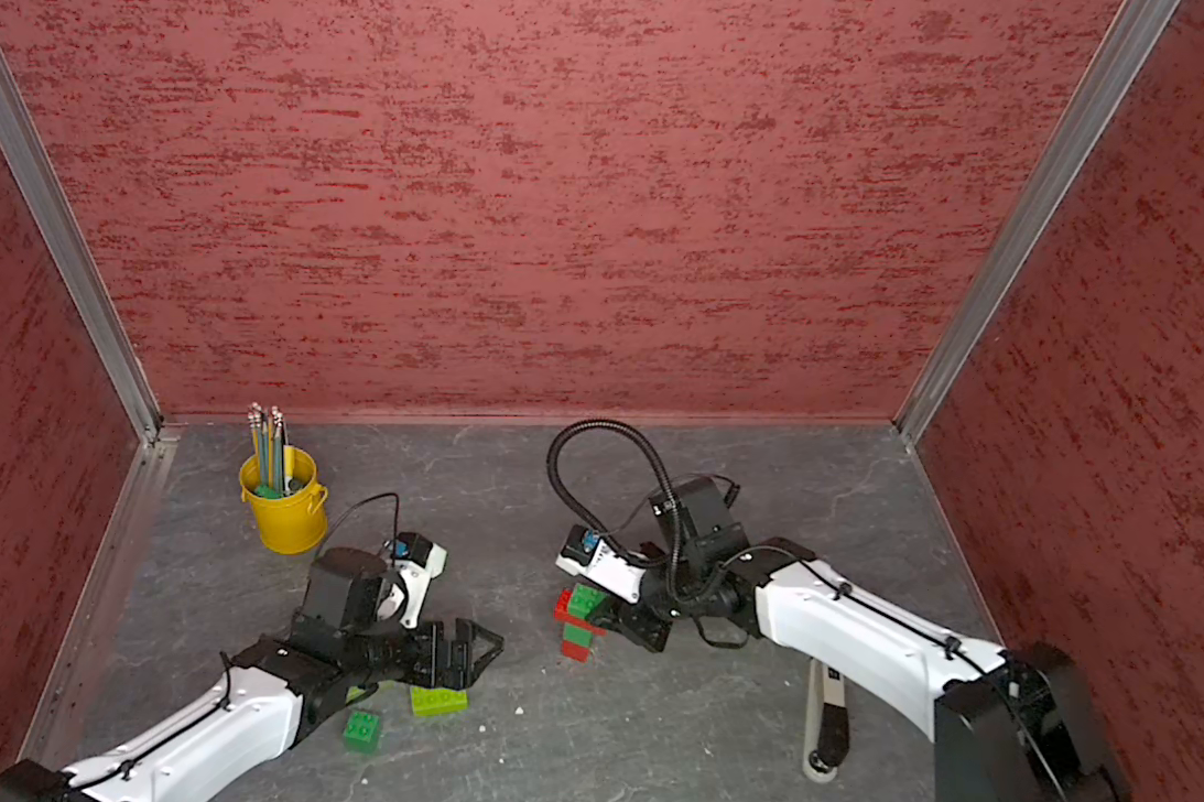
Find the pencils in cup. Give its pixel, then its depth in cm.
(270, 448), 100.8 cm
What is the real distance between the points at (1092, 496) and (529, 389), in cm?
71.5
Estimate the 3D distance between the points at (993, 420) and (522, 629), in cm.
69.7
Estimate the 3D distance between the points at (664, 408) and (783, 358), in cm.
18.7
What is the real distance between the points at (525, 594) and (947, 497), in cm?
66.8
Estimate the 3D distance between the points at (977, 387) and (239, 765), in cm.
107.6
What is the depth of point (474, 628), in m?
0.774
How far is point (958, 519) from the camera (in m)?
1.157
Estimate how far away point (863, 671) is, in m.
0.565
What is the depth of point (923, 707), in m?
0.511
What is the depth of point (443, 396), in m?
1.233
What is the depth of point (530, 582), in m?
1.055
